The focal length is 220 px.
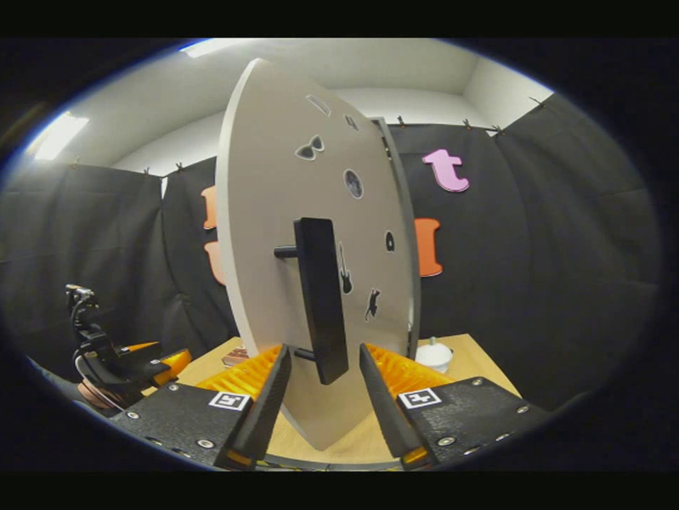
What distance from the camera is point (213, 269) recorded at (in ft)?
3.253

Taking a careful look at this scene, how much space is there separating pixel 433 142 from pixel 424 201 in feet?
1.375

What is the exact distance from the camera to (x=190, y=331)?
974 millimetres

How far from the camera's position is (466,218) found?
867 mm

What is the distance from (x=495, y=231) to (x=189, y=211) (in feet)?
5.240

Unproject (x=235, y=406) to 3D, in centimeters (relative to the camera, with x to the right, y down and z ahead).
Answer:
(-3.9, 6.6, 5.3)

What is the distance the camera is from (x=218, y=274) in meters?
1.003

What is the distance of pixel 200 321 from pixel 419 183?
4.763 ft

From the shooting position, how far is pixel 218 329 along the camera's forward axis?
1.036 m

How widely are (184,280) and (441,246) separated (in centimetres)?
133.8

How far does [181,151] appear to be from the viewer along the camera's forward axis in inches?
36.93

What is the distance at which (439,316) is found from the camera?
2.989ft

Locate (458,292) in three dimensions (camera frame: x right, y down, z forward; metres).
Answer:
(0.578, 0.186, 0.889)

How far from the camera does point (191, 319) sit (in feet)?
3.187

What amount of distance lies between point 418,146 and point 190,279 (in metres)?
1.463

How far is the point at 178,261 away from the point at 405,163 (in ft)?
4.318

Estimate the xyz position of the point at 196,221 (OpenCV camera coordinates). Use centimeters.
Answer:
(-75.3, -22.5, 94.4)

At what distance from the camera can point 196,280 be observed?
97.2 centimetres
